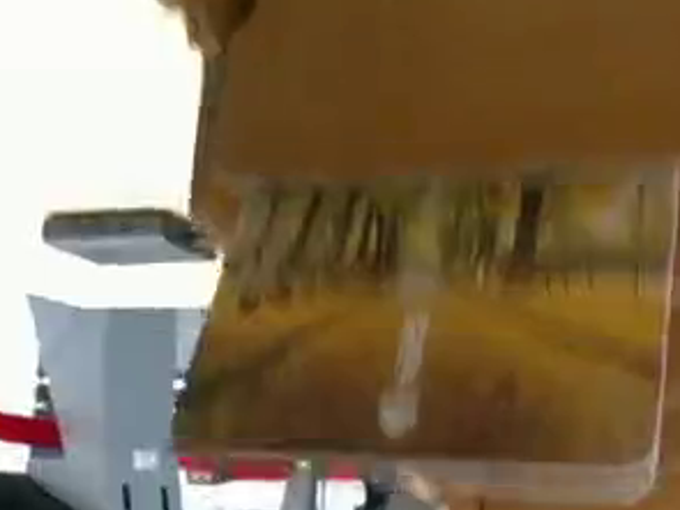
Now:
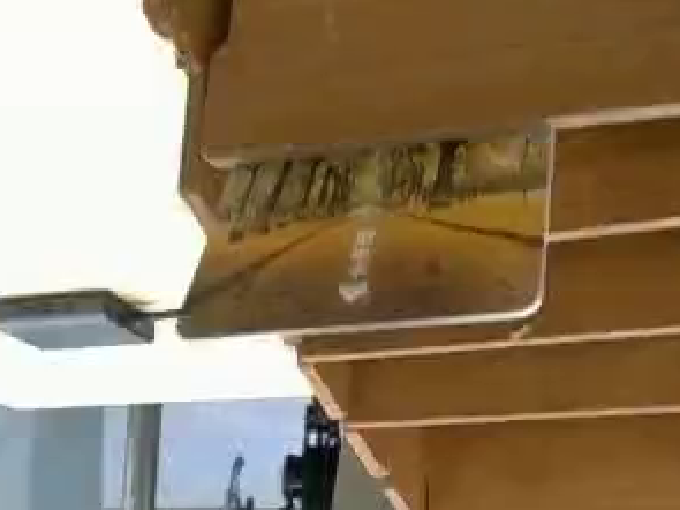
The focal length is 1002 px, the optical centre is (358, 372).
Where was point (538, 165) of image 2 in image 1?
[656, 235]
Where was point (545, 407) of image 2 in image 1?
hidden
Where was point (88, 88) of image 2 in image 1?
[123, 12]
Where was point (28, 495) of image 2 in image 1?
[102, 376]
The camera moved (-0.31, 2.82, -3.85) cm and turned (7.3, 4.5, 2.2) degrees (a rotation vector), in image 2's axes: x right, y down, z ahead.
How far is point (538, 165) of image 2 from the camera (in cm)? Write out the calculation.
In image 1: (656, 235)
Lens distortion: small
Corrected for the turn = (656, 235) rotated by (-7.3, -4.5, -2.2) degrees = (567, 355)
Disparity in y = 355 - 165 = 190 px
Pixels from centre = 355 - 372 = -17 px
Depth = (focal length · move down - pixels from centre · move ahead) / disparity = (1002 · 2.82 - (-17) · (-3.85)) / 190 = (2825.64 - 65.45) / 190 = 2760.19 / 190 = 14.5 cm
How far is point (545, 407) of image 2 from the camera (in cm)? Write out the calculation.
In image 1: hidden, so can't triangulate
Estimated depth ≈ 21.1 cm
